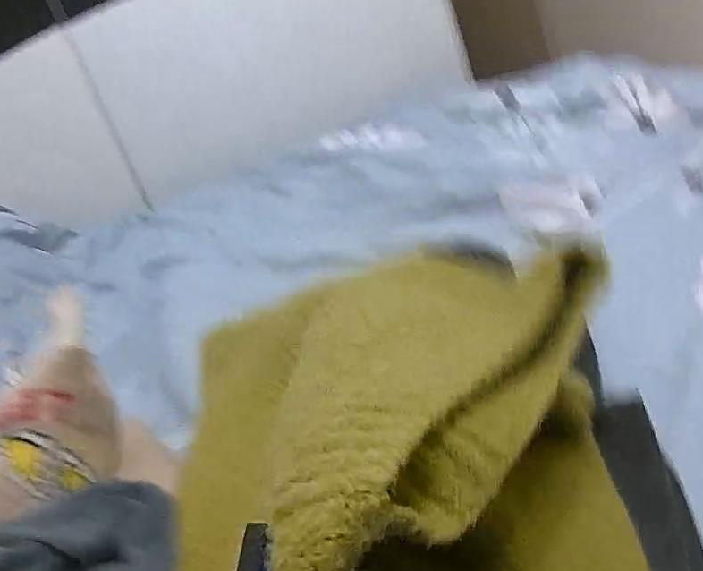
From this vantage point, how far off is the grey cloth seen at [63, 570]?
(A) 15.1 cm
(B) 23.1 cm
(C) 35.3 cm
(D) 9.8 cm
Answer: (B) 23.1 cm
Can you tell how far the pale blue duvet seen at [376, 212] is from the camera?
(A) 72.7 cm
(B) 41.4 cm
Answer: (A) 72.7 cm
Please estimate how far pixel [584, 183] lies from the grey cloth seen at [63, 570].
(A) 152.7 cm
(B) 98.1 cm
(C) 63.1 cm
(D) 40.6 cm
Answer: (C) 63.1 cm
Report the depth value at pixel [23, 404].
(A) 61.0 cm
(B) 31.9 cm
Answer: (B) 31.9 cm
